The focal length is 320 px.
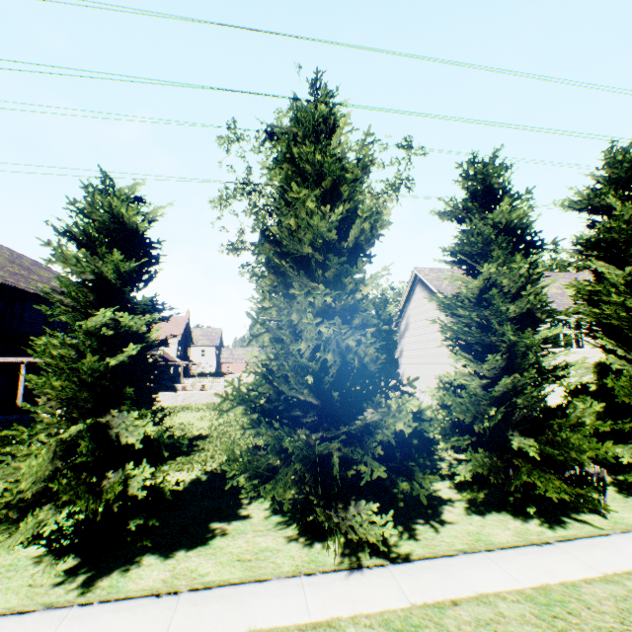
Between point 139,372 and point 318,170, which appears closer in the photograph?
point 139,372

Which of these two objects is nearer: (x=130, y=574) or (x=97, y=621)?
(x=97, y=621)

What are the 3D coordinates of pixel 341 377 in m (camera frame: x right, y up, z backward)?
(0.67, -1.64, -8.38)

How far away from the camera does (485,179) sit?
31.2 feet

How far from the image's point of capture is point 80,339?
6.67 meters

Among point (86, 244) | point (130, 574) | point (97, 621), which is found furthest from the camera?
point (86, 244)

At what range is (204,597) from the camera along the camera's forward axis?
5.68 metres

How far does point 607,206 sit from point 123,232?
1528 centimetres

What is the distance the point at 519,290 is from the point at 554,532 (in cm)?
619

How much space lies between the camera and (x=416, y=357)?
26.6m

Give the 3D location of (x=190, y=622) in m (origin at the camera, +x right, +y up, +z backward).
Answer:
(-2.05, -4.99, -5.14)

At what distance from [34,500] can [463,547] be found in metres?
9.20

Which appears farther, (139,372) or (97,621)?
(139,372)

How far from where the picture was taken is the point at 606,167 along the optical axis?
418 inches

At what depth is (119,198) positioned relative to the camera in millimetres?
7418

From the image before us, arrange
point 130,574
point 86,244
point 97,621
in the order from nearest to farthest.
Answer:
point 97,621
point 130,574
point 86,244

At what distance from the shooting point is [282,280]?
8039mm

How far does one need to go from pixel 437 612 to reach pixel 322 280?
6.61 meters

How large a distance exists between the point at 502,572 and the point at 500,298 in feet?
20.8

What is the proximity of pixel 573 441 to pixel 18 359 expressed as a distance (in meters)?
19.4

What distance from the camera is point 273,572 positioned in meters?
6.34

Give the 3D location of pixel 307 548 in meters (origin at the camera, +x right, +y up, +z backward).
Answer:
(-0.19, -5.38, -7.32)

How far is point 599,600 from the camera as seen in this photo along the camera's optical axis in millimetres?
5445
